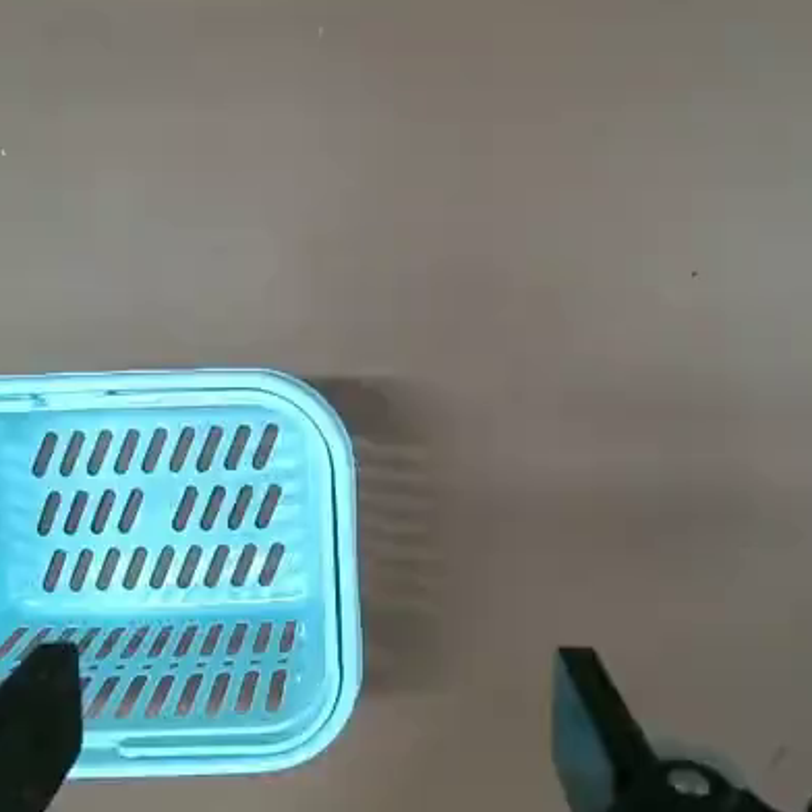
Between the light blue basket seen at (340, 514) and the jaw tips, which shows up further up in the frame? the light blue basket seen at (340, 514)
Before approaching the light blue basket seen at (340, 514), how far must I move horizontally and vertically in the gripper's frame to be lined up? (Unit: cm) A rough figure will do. left by 1 and down by 5
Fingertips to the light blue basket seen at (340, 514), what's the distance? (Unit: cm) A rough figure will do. 30
